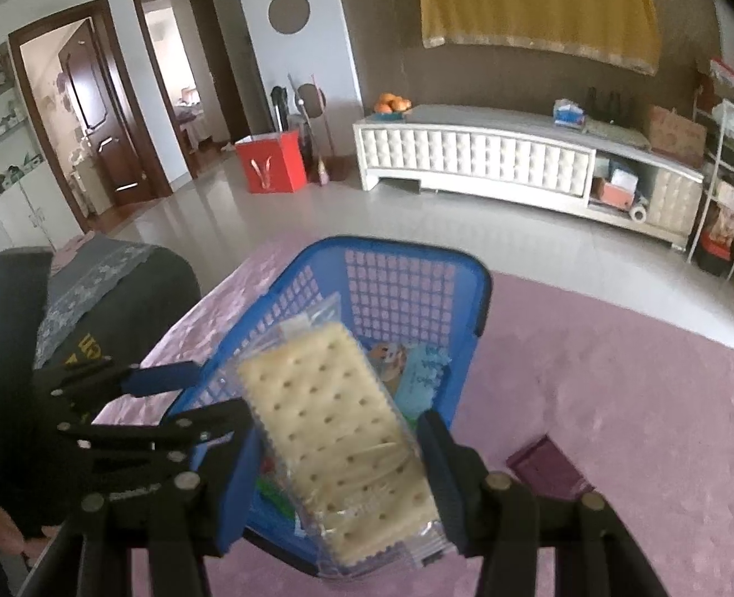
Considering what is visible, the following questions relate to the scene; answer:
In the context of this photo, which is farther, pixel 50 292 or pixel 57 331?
pixel 50 292

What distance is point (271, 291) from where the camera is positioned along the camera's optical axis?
290 millimetres

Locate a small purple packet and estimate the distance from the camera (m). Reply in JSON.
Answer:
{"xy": [547, 467], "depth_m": 0.248}

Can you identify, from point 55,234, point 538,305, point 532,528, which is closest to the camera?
point 532,528

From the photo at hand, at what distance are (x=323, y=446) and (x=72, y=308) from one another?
81.0cm

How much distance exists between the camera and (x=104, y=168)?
2372 mm

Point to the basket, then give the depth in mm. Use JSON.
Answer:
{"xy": [408, 278], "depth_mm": 324}

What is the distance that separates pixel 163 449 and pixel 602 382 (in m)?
0.40

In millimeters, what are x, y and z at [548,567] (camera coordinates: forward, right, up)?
(182, 155, -211)

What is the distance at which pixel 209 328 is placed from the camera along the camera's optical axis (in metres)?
0.45

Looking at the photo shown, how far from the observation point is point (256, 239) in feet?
5.16

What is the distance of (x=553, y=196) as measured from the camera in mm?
1323

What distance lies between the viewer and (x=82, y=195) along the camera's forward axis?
2463 millimetres

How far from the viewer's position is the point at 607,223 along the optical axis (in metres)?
1.31

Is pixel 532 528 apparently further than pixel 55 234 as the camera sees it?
No

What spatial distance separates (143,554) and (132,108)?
2.88 m

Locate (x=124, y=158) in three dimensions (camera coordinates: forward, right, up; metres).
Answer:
(2.240, -2.065, 1.280)

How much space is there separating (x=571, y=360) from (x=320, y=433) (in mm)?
336

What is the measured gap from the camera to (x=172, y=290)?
0.70 metres
